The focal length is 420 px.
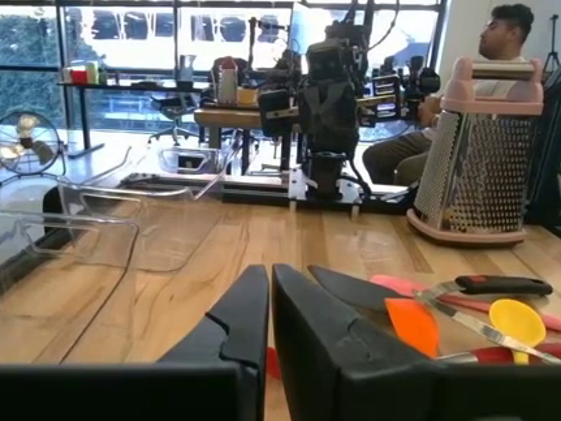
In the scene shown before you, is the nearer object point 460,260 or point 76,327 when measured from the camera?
point 76,327

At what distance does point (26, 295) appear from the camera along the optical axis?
0.429m

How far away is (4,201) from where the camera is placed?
129.85 inches

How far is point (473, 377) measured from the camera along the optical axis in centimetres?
3.7

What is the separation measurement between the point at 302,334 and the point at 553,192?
79.4 centimetres

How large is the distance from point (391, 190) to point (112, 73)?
4.151 meters

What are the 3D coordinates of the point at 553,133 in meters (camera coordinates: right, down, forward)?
(0.430, -0.122, 0.718)

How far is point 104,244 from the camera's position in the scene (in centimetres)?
54.5

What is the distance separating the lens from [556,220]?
0.732 meters

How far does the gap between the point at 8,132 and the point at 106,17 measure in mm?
1492

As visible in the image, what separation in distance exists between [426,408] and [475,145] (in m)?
0.641

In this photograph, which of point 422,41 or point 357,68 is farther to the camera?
point 422,41

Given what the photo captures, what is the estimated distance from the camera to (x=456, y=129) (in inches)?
24.13

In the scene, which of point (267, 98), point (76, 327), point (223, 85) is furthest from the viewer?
point (223, 85)

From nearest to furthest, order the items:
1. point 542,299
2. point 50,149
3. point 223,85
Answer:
1. point 542,299
2. point 223,85
3. point 50,149

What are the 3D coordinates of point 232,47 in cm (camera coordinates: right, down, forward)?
(-48.3, -160.4, 412.4)

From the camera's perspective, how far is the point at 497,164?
63.0 centimetres

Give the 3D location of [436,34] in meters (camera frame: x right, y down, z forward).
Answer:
(1.474, -1.678, 4.197)

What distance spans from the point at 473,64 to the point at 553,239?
311 mm

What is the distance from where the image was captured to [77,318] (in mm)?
401

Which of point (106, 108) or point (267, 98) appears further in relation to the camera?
point (106, 108)

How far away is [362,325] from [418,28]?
4642 mm

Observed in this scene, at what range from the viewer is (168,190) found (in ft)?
2.567
